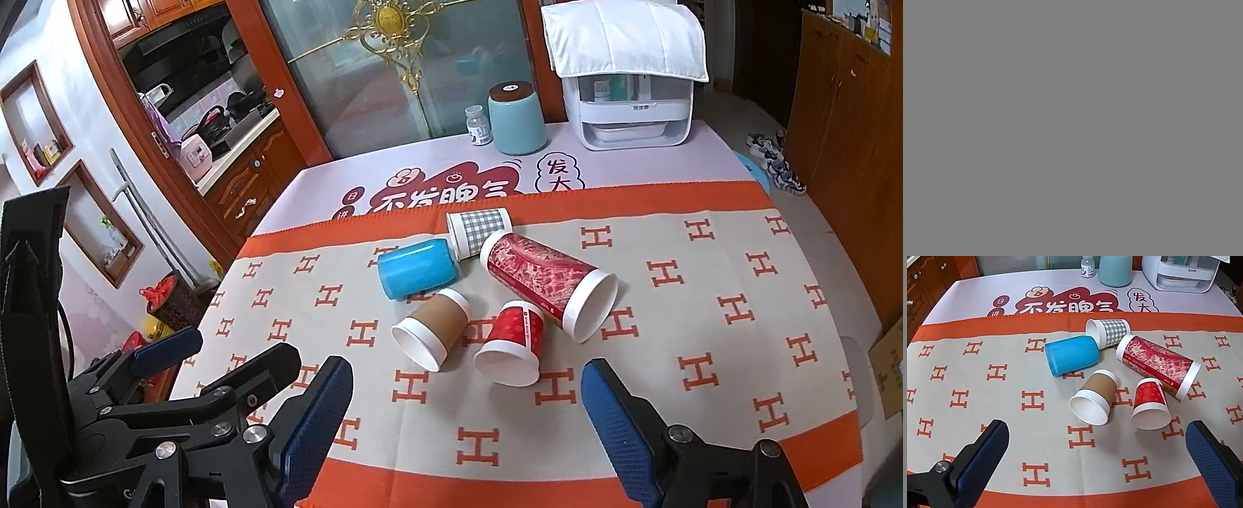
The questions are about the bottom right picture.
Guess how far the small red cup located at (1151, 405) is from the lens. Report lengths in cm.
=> 34.6 cm
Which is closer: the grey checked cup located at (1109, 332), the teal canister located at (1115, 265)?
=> the grey checked cup
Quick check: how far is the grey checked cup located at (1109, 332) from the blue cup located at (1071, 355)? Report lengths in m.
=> 0.104 m
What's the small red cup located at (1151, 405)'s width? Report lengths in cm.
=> 6.1 cm
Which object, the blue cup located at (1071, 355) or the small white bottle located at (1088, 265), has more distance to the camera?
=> the small white bottle
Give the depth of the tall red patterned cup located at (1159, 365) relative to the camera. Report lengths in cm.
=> 40.2 cm
